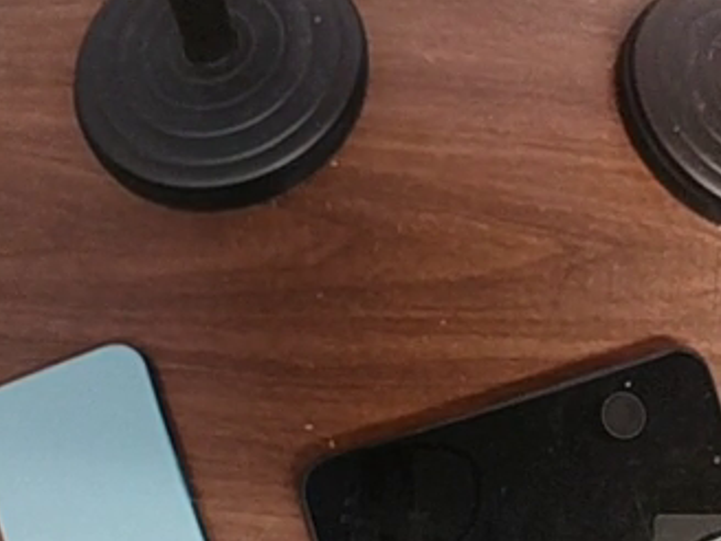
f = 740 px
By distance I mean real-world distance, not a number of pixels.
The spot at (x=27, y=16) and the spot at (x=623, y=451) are 29.2 cm apart.
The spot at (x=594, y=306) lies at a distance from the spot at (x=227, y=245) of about 13.1 cm.
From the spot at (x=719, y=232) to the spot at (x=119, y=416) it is 22.8 cm.
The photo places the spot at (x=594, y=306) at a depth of 25.2 cm.
